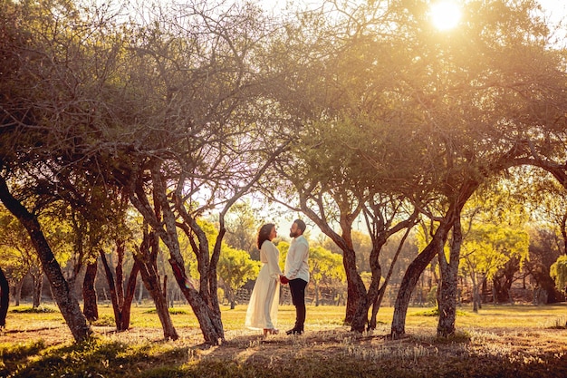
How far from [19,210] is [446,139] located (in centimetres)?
959

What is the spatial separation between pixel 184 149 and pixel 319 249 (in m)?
51.5

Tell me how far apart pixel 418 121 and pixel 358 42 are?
2137mm

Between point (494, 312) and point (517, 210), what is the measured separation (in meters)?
35.3

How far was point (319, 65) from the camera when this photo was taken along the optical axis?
13102 millimetres

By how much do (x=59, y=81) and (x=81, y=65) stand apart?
646mm

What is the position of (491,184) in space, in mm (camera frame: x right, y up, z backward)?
(4656, 101, -13312)

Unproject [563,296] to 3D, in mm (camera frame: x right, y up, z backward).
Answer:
(34081, -13104, -72250)

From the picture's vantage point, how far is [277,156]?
14.8 m

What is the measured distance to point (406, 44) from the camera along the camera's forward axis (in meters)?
12.4

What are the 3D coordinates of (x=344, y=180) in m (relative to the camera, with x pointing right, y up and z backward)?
(1.24, 0.16, -12.02)

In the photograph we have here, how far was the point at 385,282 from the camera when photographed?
16297 mm

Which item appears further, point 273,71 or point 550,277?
point 550,277

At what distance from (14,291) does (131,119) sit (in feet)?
216

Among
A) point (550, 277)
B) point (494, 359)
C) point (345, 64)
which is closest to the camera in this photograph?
point (494, 359)

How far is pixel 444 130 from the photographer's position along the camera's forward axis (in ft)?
38.6

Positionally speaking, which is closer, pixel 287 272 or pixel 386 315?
pixel 287 272

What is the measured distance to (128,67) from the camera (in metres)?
12.4

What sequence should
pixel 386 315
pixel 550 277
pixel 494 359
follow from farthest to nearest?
pixel 550 277, pixel 386 315, pixel 494 359

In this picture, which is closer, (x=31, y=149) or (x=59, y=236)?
(x=31, y=149)

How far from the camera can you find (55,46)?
1138 centimetres

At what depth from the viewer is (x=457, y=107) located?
1238cm

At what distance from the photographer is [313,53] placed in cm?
1305
